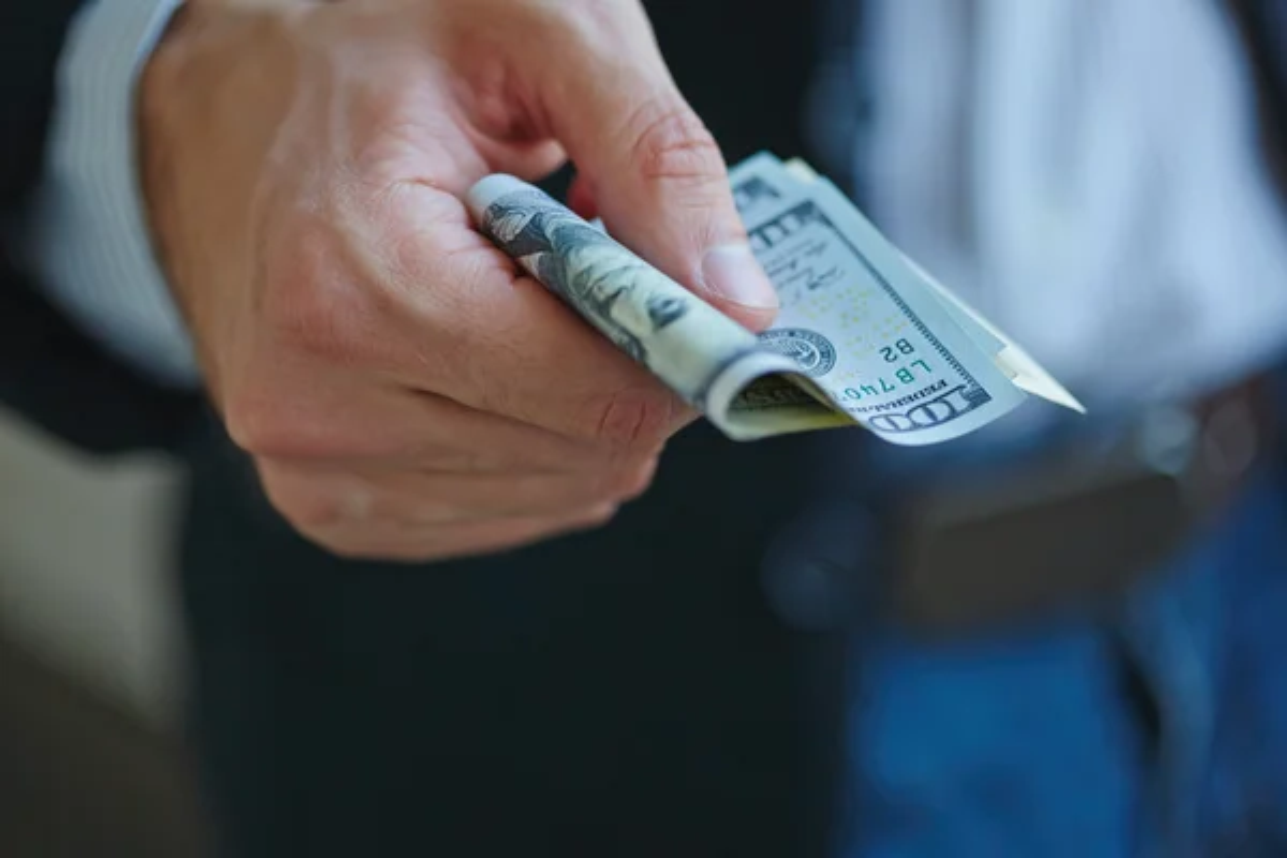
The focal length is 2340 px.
Estimate how far from the lens the us hundred dollar bill seen at (816, 333) is. (Unit: cm) 36.9 cm
